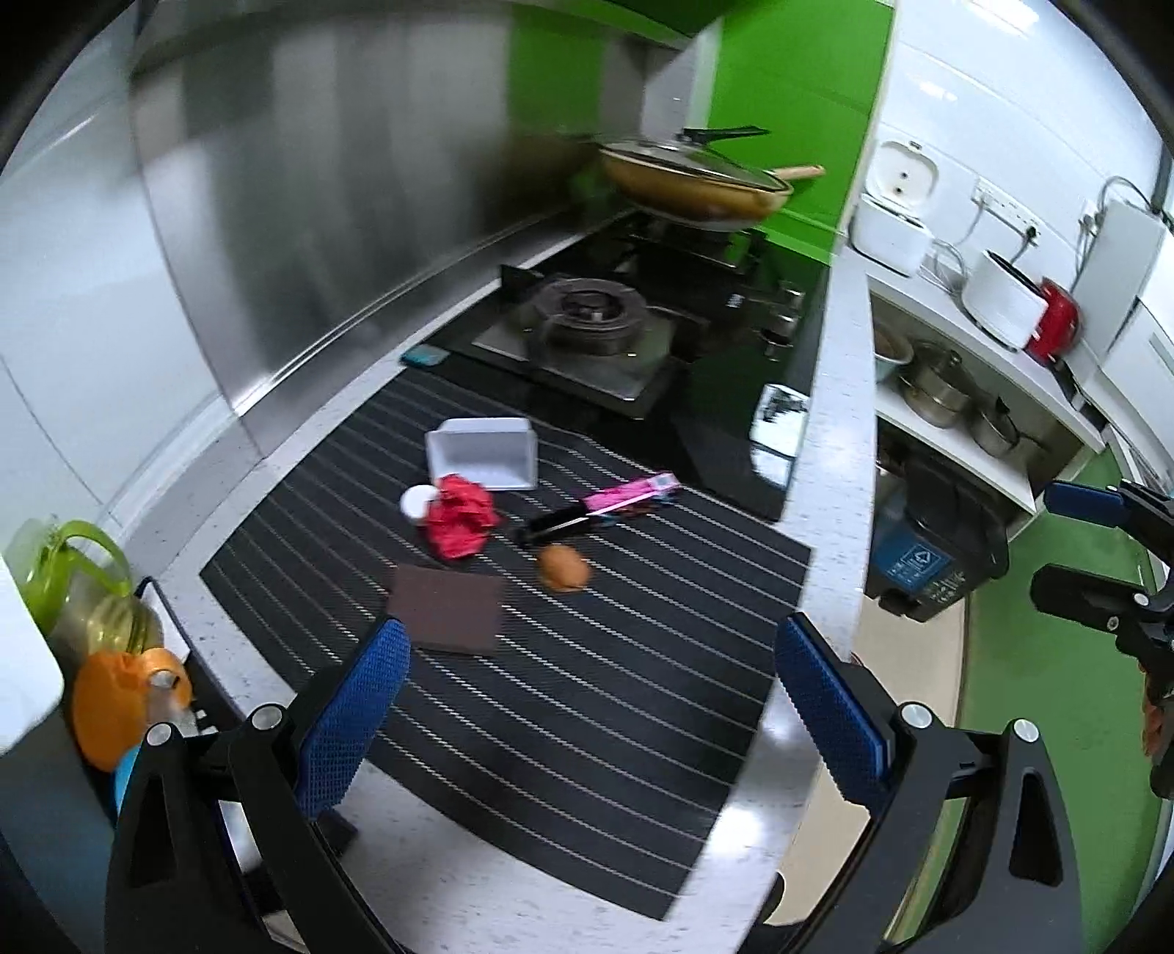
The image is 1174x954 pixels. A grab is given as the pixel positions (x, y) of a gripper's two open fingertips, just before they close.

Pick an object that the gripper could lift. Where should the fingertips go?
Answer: [[415, 531], [510, 520]]

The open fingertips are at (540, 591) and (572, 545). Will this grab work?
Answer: Yes

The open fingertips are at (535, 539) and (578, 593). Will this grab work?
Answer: No

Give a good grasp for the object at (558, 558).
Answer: [[536, 591], [588, 552]]

